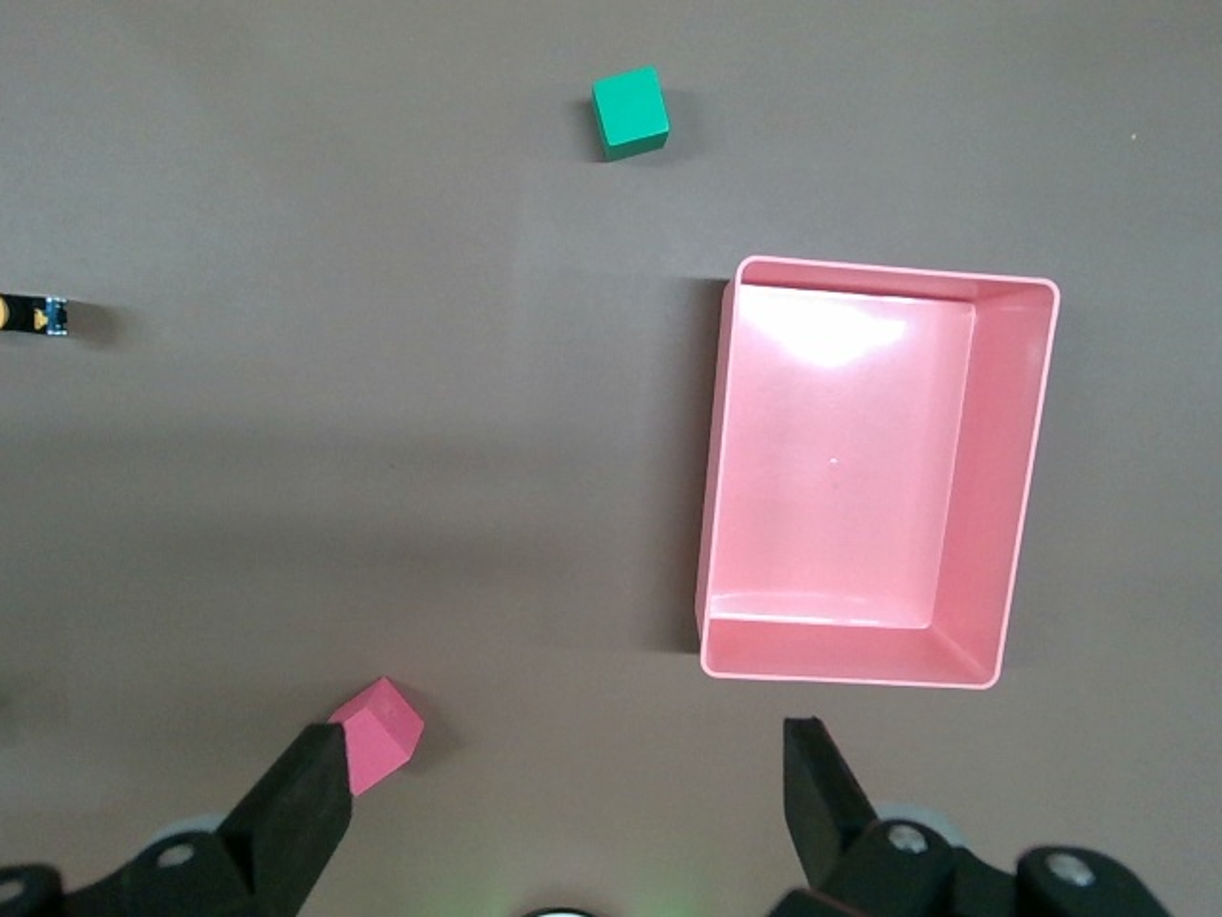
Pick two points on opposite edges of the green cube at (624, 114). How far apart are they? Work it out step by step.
Physical size ≈ 5.0 cm
Edge pixels: (598, 121), (663, 105)
Apparent size = √((663 - 598)² + (121 - 105)²) = 67 px
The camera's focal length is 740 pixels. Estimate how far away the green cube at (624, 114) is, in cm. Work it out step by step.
Distance = focal length × physical size / apparent size = 740 × 5.0 / 67 = 55.2 cm
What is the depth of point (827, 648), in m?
0.640
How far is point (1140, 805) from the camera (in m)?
0.718
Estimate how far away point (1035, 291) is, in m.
0.570
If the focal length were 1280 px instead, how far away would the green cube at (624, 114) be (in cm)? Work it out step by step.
Distance = focal length × physical size / apparent size = 1280 × 5.0 / 67 = 95.5 cm
